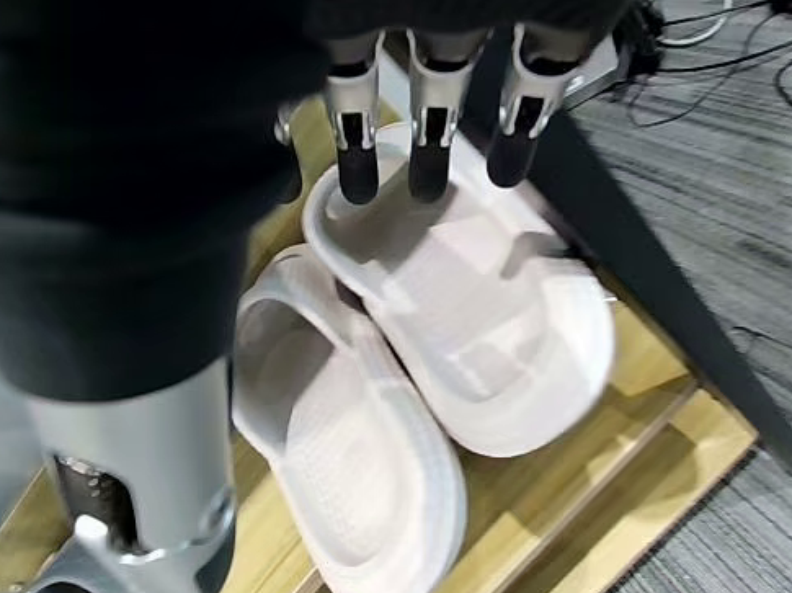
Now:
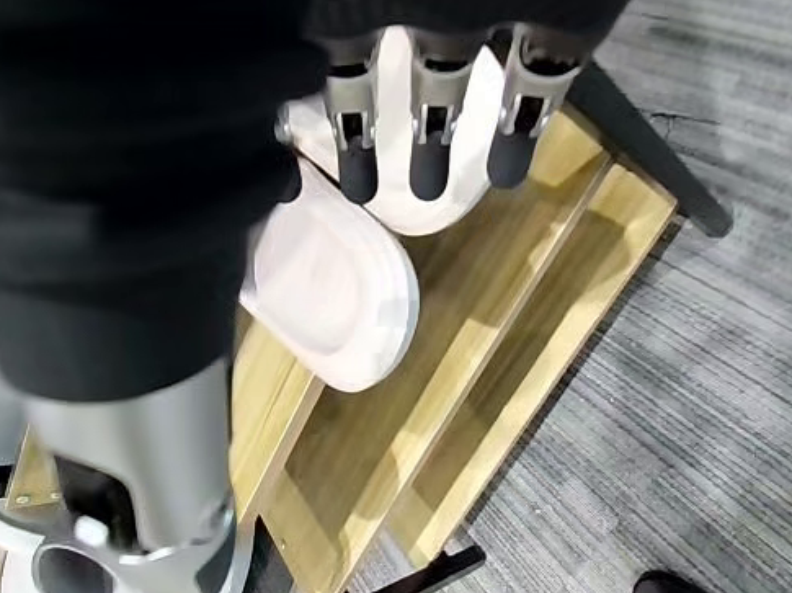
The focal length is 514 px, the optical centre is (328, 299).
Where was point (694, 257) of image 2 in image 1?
[769, 493]
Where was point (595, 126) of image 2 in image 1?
[690, 357]
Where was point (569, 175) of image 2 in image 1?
[646, 389]
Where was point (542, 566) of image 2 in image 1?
out of view
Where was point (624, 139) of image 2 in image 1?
[719, 375]
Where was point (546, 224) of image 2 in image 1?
[613, 434]
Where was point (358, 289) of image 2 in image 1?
[398, 488]
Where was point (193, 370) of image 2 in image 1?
on the gripper
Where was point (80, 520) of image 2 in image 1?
on the gripper
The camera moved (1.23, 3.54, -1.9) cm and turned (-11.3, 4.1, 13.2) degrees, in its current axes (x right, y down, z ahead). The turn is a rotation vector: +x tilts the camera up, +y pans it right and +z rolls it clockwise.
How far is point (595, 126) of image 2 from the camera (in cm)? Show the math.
Match in image 1: (690, 357)
Lens distortion: small
Corrected for the turn = (690, 357) rotated by (11.3, -4.1, -13.2) degrees = (634, 178)
Shift in y = 178 − 126 = 52 px
Pixels from centre = 178 − 299 = -121 px
Depth = (focal length × move down − pixels from centre × move ahead) / shift = (514 × 3.54 − (-121) × (-1.9)) / 52 = (1819.56 − 229.9) / 52 = 1589.66 / 52 = 30.6 cm
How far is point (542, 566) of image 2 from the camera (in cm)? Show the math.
Match in image 1: out of view, so can't triangulate
Depth ≈ 66.0 cm
